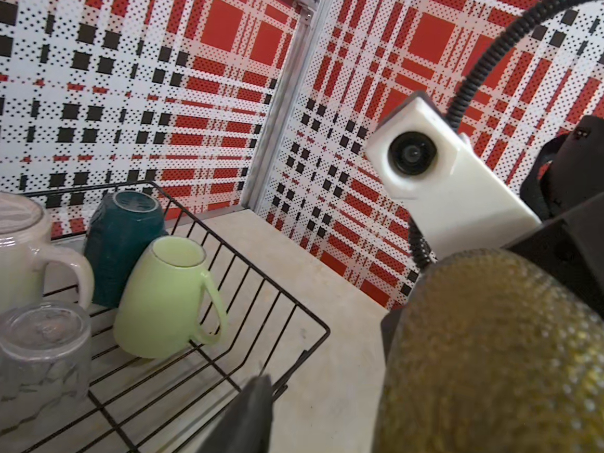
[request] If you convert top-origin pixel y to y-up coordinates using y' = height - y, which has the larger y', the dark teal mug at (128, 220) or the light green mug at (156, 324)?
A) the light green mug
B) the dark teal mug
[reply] B) the dark teal mug
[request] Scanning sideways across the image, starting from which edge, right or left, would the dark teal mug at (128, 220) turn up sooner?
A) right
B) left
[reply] B) left
